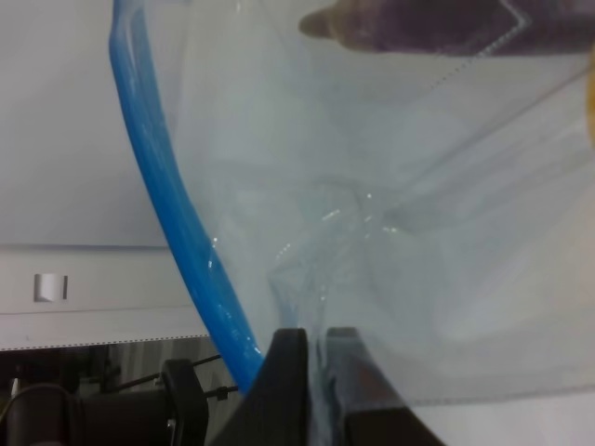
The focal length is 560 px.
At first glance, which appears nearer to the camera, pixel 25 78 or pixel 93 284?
pixel 25 78

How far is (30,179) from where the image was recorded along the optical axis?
2.848ft

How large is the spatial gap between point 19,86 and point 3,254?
2.153 feet

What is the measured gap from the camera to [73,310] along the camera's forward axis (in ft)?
4.686

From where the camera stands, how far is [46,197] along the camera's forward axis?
0.898 meters

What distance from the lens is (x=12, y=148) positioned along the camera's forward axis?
2.707 ft

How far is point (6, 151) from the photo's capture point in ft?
2.717

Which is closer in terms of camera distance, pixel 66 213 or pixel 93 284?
pixel 66 213

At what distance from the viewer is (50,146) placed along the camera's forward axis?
2.740 ft

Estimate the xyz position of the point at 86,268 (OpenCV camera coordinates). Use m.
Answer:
(-0.518, 0.110, 1.389)

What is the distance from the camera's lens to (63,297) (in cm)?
140.1

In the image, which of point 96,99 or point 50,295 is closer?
point 96,99

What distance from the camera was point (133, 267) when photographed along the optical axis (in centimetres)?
142.4

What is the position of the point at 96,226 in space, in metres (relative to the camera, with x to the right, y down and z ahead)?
(-0.340, 0.004, 0.954)

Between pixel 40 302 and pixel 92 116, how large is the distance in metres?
0.744

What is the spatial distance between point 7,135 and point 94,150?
116 millimetres

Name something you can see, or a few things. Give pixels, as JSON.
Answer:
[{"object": "blue zipper strip", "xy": [178, 215]}]

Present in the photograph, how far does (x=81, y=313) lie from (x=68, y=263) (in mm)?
150
